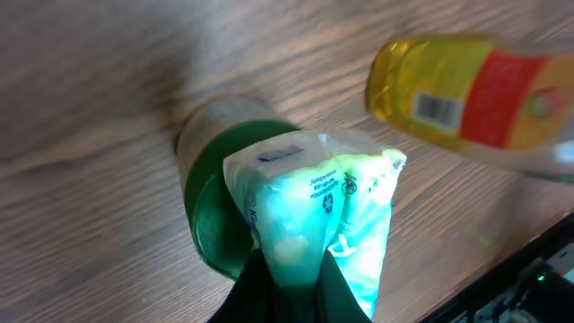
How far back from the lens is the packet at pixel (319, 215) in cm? 7.1
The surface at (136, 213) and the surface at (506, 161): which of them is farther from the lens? surface at (136, 213)
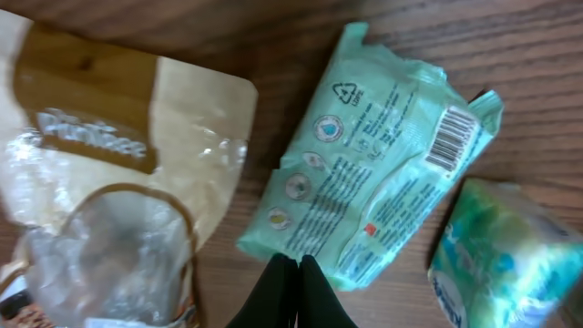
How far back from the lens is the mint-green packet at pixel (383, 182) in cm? 13.5
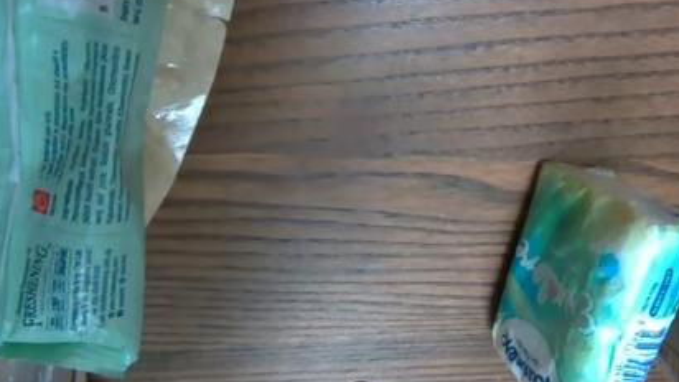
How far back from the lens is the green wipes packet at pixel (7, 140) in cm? 12.9
